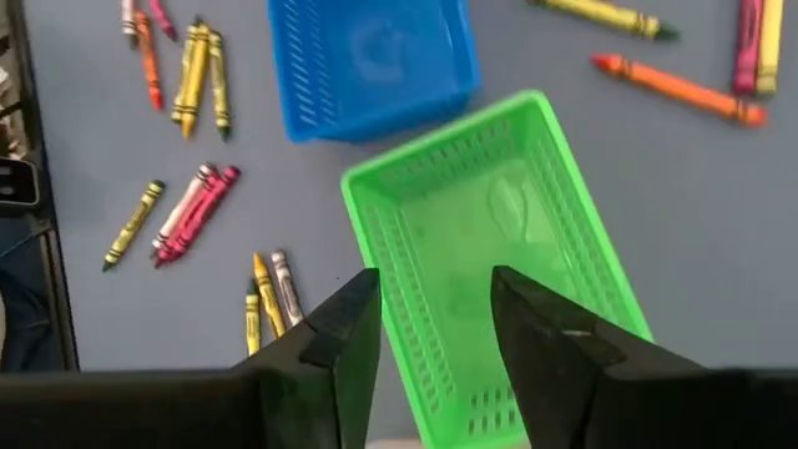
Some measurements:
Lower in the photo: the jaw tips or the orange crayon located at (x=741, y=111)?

The jaw tips

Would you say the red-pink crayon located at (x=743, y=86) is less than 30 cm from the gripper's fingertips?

Yes

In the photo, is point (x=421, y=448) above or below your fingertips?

Below

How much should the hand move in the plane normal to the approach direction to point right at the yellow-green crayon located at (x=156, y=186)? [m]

0.205 to the left / 0.030 down

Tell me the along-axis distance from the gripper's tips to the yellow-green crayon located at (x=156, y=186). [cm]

21.7

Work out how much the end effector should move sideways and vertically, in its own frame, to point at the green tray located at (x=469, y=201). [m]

0.034 to the right / 0.020 down

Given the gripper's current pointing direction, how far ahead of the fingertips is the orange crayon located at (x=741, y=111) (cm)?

12.1

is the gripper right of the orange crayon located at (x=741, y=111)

No

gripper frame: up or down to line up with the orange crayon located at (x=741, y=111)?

up

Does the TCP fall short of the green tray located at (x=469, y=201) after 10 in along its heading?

No

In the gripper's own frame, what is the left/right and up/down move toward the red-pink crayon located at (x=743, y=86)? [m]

0.170 to the right / 0.049 up

